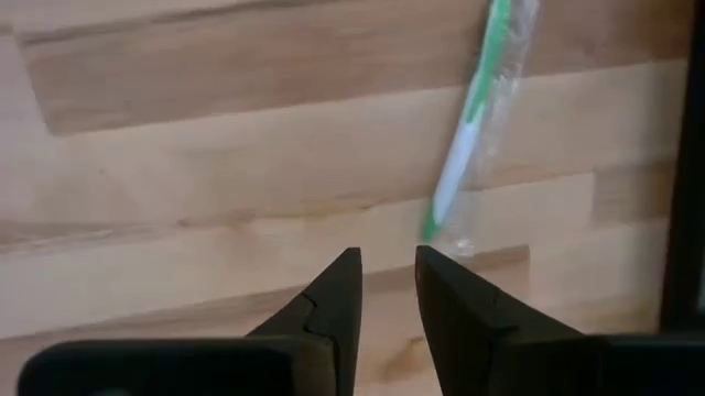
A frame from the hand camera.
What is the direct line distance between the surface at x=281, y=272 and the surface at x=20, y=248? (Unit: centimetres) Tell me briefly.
11.7 centimetres
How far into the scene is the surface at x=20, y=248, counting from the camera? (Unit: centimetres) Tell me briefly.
Somewhere near 16.0 centimetres.
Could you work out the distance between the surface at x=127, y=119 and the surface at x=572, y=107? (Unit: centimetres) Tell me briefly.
Best guess: 20.7 centimetres.
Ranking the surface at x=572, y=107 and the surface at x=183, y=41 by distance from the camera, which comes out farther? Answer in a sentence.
My answer is the surface at x=572, y=107.
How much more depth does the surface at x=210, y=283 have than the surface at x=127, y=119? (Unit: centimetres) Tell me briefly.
Approximately 2.3 centimetres.
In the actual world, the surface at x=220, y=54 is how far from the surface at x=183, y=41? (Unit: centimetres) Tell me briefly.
1.6 centimetres or so.
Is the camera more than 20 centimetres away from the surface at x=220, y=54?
no
